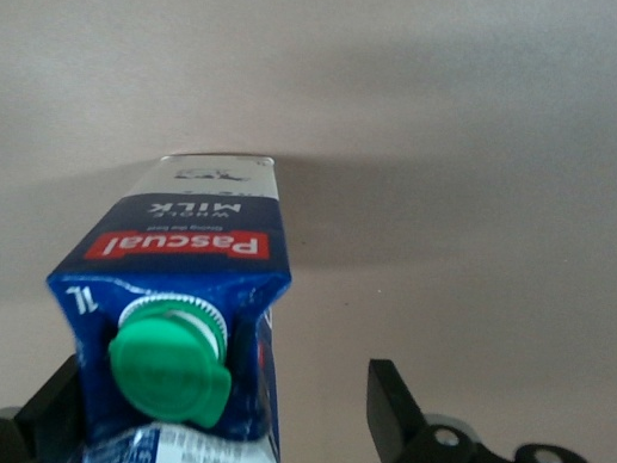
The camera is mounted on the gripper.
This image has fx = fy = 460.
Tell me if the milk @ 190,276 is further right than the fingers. no
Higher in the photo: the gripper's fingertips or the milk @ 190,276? the milk @ 190,276
